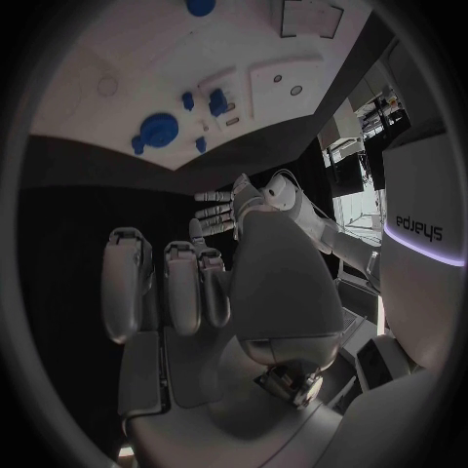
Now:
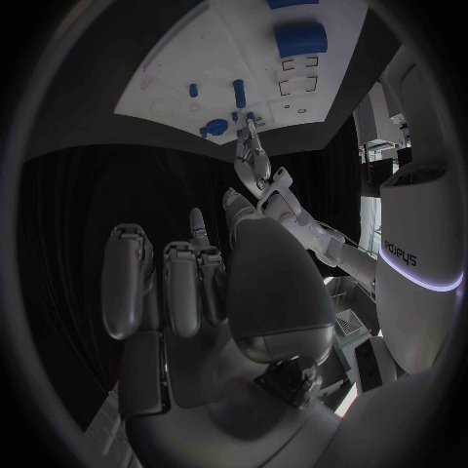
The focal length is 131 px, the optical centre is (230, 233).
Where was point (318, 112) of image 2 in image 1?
[311, 99]
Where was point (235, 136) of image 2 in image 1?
[194, 151]
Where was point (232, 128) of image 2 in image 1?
[187, 133]
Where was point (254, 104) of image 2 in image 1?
[225, 71]
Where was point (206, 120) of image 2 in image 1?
[138, 118]
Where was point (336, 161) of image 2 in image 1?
[303, 171]
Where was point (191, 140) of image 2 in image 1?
[127, 167]
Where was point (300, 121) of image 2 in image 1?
[287, 114]
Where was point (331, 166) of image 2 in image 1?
[298, 177]
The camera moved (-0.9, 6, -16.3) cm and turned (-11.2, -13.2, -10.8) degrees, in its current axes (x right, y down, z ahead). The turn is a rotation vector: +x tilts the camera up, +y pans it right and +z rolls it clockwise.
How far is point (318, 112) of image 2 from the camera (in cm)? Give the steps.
In image 1: (311, 99)
Lens distortion: too large to triangulate
Depth ≈ 24.5 cm
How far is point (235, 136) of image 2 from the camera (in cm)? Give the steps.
In image 1: (194, 151)
Lens distortion: too large to triangulate
Depth ≈ 41.8 cm
